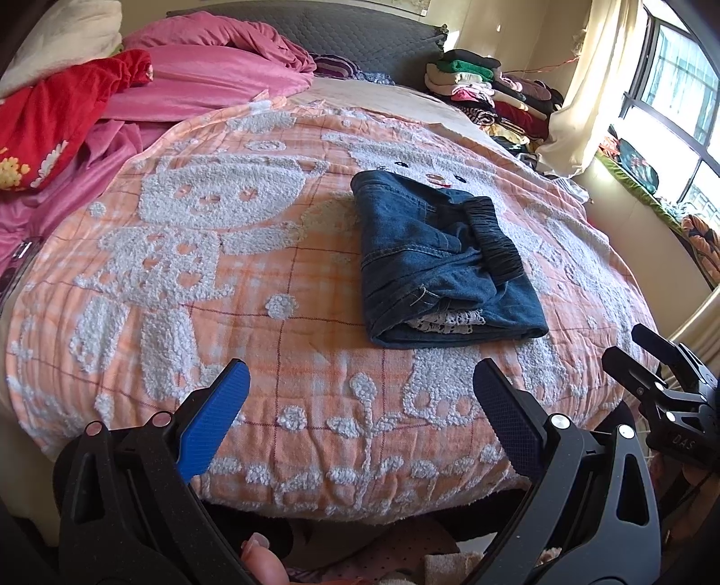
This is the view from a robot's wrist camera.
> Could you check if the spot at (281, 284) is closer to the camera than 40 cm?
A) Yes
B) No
A)
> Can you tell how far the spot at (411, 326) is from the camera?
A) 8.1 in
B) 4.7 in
A)
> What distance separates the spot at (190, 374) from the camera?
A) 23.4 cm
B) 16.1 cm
B)
